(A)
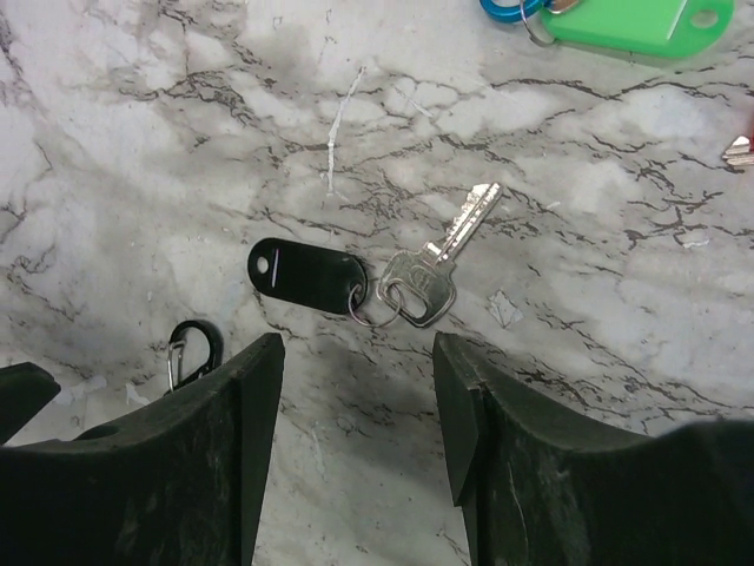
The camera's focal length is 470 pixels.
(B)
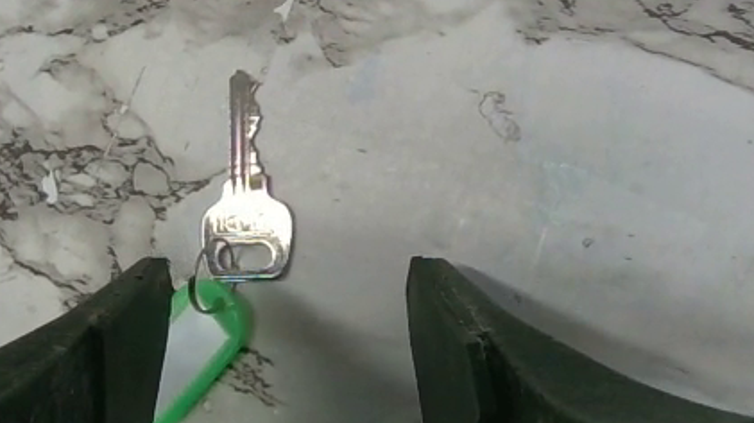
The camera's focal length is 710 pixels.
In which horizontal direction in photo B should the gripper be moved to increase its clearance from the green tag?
right
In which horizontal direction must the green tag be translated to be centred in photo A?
left
